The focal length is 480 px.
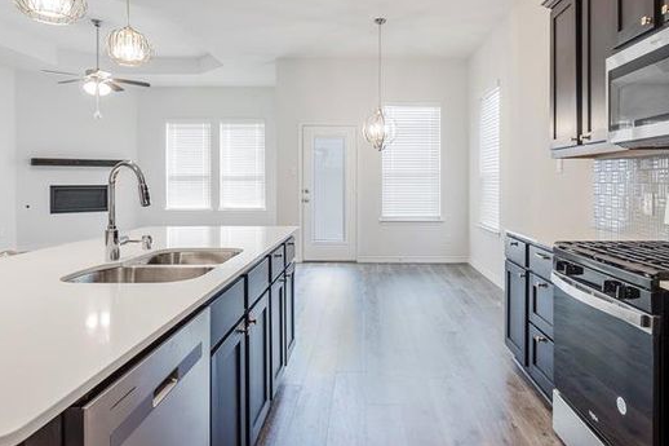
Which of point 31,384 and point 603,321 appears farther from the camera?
point 603,321

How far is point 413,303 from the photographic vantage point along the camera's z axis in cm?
497

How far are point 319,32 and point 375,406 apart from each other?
172 inches

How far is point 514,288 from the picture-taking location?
3117mm

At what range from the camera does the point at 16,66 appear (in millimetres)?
7388

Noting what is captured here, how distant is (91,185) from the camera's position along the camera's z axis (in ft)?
27.8

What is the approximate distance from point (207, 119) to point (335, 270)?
4.08 metres

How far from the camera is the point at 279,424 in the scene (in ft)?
8.66

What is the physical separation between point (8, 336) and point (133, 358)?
0.93 ft

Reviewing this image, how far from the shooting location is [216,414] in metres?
1.69

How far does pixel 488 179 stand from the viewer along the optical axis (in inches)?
240

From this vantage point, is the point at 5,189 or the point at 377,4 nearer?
the point at 377,4

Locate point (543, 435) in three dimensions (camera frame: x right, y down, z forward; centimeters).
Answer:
(104, 104, 249)

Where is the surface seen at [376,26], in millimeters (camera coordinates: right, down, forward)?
(488, -2284, 5354)

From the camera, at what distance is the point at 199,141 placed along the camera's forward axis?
886cm

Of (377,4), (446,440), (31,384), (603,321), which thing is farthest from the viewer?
(377,4)

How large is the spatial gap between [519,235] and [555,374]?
34.9 inches

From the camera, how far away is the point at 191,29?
5.53 meters

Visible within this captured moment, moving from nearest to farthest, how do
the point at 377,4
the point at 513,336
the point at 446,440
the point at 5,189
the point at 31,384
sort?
the point at 31,384
the point at 446,440
the point at 513,336
the point at 377,4
the point at 5,189

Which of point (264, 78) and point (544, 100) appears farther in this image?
point (264, 78)

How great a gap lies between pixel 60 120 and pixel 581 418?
860cm

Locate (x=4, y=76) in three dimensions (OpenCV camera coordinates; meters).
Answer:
(-5.08, -2.29, 7.43)

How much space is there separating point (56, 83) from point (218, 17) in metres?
4.25
